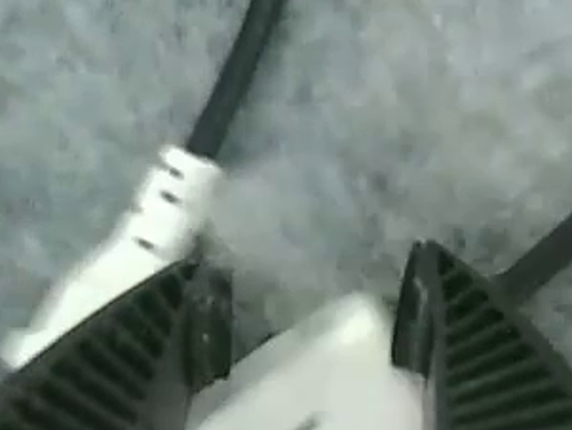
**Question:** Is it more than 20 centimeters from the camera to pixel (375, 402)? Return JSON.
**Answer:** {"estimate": false}

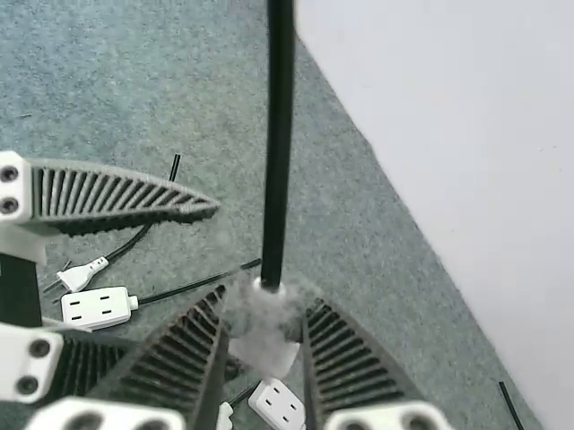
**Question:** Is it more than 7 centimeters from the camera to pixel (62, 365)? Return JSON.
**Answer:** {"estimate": true}

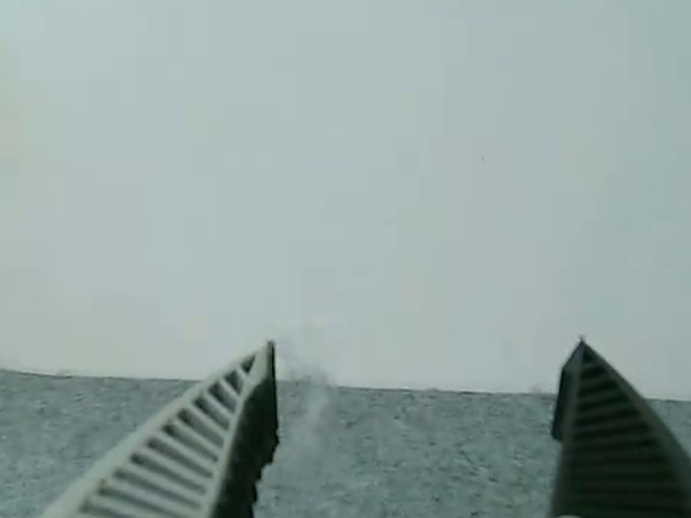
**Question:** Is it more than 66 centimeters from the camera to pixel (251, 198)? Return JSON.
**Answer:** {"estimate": false}

